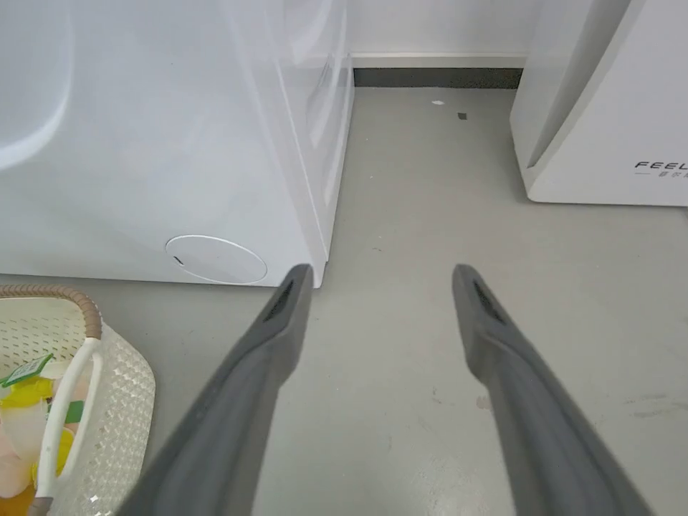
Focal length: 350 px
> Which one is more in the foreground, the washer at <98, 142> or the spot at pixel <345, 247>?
the washer at <98, 142>
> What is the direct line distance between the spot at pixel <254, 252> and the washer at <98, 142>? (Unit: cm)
approx. 17cm
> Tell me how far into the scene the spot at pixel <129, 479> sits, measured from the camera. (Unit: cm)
approx. 35cm
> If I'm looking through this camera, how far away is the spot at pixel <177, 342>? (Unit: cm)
approx. 47cm
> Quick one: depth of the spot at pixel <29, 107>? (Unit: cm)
approx. 29cm
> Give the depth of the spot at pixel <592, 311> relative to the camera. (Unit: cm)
approx. 44cm
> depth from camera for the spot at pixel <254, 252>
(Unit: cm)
approx. 41cm
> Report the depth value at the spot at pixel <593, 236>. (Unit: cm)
approx. 50cm
